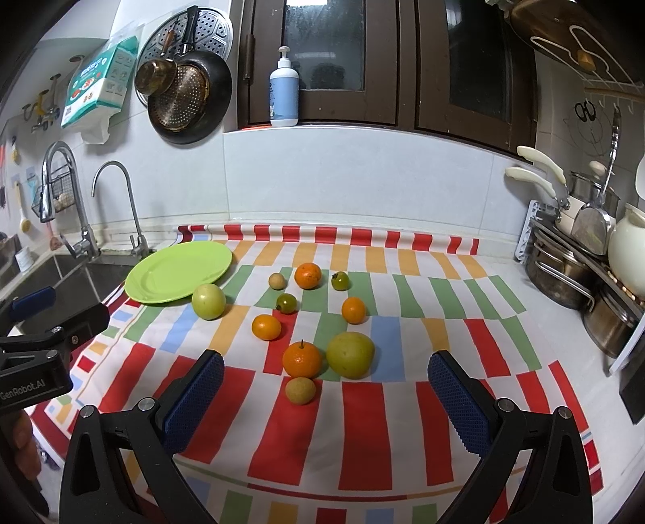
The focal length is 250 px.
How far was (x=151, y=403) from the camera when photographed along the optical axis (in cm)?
6.0

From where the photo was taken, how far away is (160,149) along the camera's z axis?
44.8 centimetres

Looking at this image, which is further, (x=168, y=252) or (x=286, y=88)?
(x=168, y=252)

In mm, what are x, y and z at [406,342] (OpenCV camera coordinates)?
(101, 82, 292)

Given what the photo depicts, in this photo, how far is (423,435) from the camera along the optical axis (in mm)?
186

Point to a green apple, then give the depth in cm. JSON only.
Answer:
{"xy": [209, 300], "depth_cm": 30.2}

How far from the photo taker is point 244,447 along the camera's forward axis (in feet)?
0.571

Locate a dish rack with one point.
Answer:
(619, 294)

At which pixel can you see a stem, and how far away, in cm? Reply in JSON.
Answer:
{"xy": [302, 343], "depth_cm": 23.8}

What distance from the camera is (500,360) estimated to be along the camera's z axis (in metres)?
0.253

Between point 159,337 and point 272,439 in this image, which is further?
point 159,337

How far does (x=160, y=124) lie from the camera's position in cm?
38.0

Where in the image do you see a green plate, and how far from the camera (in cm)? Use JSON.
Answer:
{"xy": [179, 269], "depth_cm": 42.1}

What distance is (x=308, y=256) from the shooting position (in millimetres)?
483

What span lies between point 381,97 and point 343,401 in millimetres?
568

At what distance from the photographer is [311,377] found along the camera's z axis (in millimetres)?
246

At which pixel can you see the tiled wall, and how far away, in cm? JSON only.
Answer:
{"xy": [363, 177], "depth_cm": 47.4}

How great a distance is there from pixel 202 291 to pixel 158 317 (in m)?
0.093

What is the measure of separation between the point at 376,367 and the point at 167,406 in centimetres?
23.3

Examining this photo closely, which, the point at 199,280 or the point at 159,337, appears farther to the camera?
the point at 199,280

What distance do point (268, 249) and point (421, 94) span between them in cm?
49.1

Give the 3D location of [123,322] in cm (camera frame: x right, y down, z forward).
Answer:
(-31.7, 7.0, 28.9)
